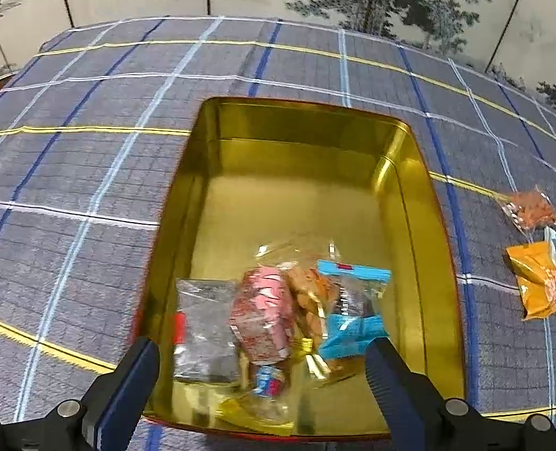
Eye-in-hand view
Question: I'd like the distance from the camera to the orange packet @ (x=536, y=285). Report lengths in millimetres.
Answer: It's 214 mm away.

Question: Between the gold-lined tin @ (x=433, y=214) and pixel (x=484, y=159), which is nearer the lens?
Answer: Pretty sure it's the gold-lined tin @ (x=433, y=214).

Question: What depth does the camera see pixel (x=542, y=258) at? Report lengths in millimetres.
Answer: 217 mm or so.

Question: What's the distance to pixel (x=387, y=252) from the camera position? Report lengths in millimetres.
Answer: Looks like 237 mm.

